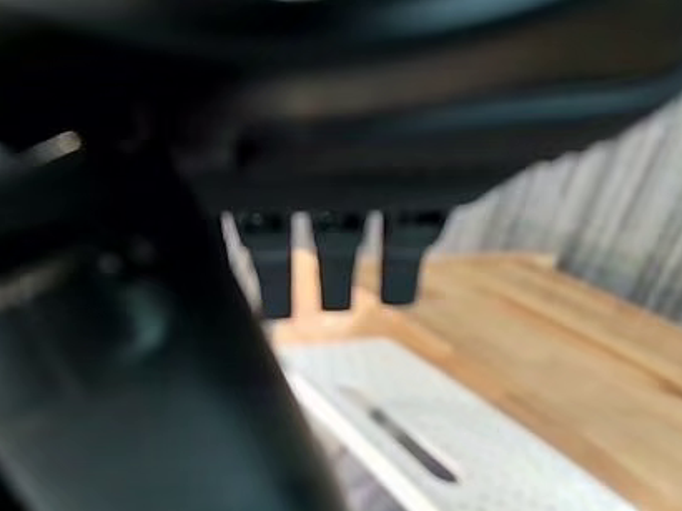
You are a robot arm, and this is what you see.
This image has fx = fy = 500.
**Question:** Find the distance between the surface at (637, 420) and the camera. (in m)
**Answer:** 0.315 m

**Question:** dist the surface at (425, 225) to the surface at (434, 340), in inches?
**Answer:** 9.2 in

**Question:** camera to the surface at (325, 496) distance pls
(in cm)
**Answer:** 6.0 cm

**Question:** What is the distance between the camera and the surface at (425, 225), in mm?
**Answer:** 146 mm

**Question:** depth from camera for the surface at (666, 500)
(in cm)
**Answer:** 24.1 cm

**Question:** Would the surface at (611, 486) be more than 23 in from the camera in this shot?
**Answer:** No

